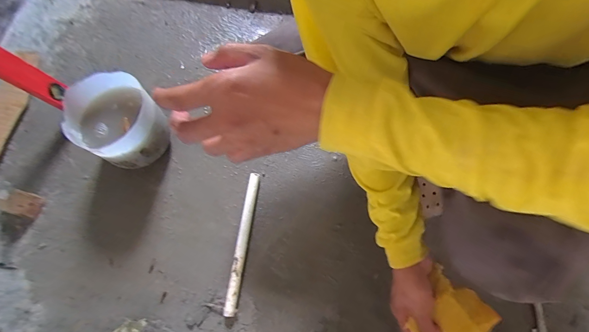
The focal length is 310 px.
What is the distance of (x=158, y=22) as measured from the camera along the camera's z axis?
0.792 metres

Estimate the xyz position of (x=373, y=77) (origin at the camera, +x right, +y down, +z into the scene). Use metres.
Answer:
(0.089, -0.099, 0.344)

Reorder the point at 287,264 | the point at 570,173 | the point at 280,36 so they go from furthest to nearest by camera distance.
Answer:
1. the point at 287,264
2. the point at 280,36
3. the point at 570,173

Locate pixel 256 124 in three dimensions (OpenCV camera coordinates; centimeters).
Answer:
(-3.0, -3.3, 24.4)

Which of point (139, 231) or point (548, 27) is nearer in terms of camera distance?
point (548, 27)

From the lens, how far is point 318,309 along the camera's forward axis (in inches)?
22.99

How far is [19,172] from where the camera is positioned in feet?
2.069

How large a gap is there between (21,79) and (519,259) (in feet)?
2.438

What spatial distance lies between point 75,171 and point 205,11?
504 millimetres

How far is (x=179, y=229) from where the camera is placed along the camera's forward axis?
62.4 cm

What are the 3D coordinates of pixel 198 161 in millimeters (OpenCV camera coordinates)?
(-205, -10, 657)

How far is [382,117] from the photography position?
0.713 ft

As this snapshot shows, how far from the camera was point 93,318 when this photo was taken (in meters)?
0.572

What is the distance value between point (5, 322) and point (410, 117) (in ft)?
2.532

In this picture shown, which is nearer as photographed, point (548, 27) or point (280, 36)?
point (548, 27)

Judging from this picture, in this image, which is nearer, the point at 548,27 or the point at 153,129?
the point at 548,27

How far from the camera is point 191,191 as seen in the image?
64.6 cm

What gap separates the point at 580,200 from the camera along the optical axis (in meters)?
0.183

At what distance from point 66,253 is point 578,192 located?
765 millimetres

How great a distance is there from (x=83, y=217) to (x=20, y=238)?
119 millimetres

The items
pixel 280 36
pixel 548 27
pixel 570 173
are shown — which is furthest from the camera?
pixel 280 36

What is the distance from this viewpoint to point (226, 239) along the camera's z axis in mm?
621

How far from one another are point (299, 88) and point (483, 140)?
0.132m
